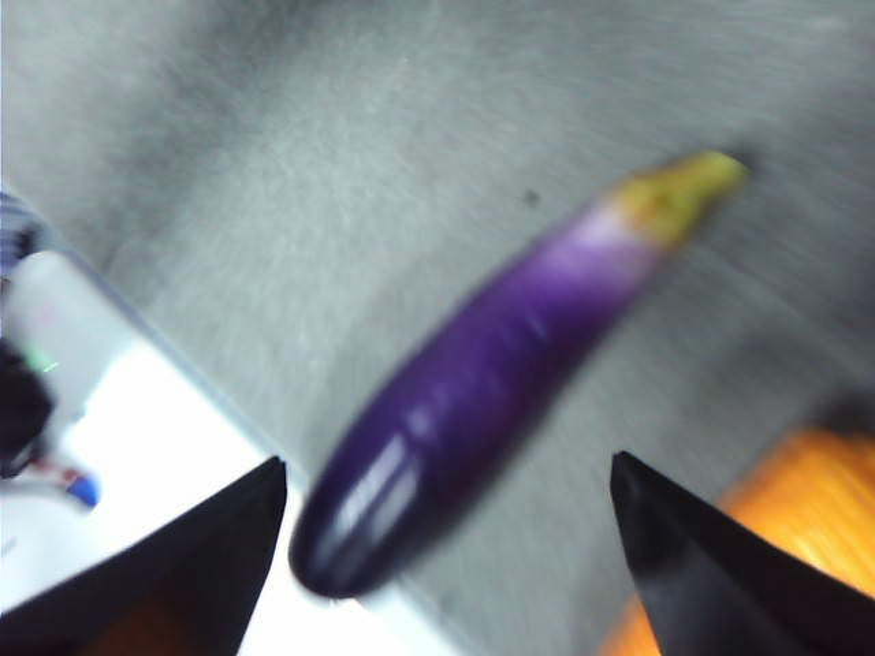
Q: how far in front of the tool tip is the eggplant near x=492, y=376, along the approach
[cm]
A: 7.9 cm.
Q: Which side would I find the eggplant near x=492, y=376 on relative to my fingers, left or right?
A: Right.
